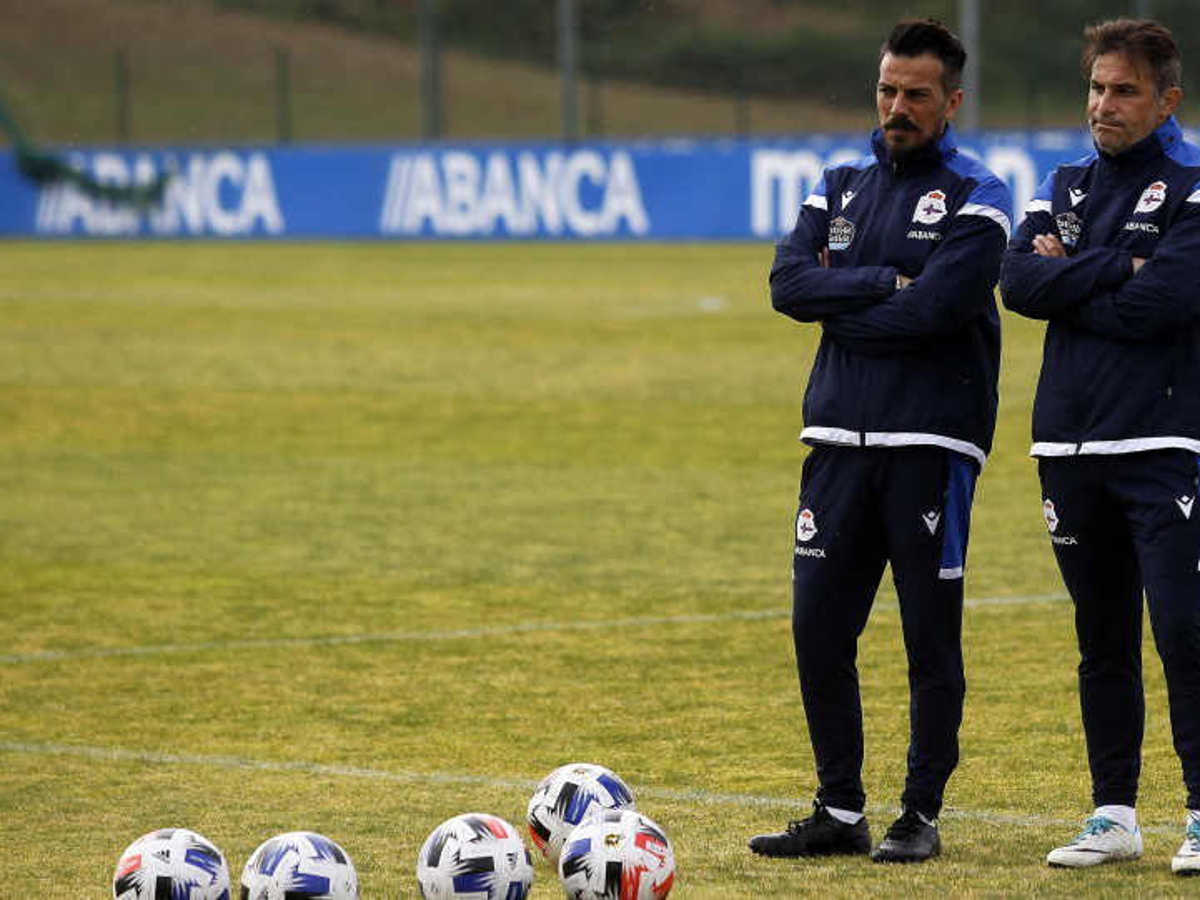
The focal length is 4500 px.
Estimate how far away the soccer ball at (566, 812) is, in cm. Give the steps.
Edges: (533, 843), (623, 780)
Actual span ≈ 28.1 cm
Apparent span = √((623 - 533)² + (843 - 780)²) = 110 px
Distance = focal length · actual span / apparent span = 4500 · 28.1 / 110 = 1149.5 cm
